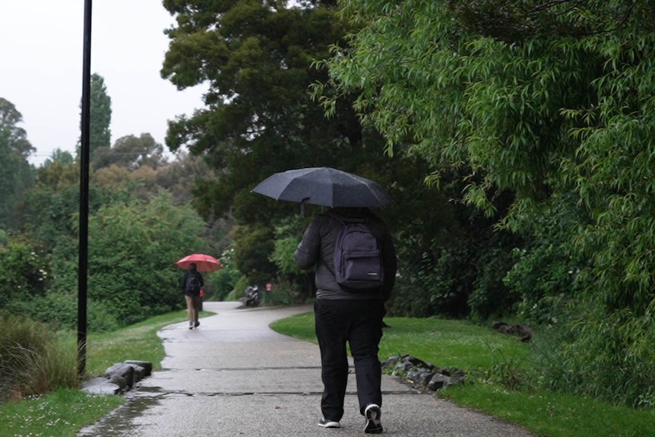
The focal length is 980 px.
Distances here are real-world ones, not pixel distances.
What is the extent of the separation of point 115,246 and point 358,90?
23050mm

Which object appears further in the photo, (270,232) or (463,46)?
(270,232)

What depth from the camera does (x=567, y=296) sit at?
19.2m

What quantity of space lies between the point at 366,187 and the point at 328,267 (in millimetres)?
761

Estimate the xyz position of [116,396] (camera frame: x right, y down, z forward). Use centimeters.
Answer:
(-218, 184, 1019)

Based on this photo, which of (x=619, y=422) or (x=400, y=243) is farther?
(x=400, y=243)

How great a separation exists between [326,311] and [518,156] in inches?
88.8

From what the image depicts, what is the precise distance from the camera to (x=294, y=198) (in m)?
8.01

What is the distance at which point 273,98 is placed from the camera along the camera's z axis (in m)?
22.1

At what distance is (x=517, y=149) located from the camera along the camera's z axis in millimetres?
8523

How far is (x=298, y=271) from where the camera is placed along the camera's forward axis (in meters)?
44.8

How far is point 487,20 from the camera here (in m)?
7.92

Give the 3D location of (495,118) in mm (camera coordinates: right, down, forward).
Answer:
(1423, -842, 8328)

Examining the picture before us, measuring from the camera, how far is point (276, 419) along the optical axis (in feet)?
29.0

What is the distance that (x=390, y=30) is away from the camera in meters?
11.3

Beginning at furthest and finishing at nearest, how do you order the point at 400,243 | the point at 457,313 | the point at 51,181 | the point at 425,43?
the point at 51,181, the point at 457,313, the point at 400,243, the point at 425,43

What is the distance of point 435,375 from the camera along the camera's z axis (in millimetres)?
11453

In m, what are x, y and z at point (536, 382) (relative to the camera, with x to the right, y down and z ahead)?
(2.58, 2.02, 12.15)

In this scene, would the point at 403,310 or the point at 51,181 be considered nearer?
the point at 403,310

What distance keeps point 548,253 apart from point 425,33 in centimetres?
1268

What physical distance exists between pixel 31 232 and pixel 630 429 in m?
49.1

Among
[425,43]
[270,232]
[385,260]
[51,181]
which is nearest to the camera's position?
[385,260]

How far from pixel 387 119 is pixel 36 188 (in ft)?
181
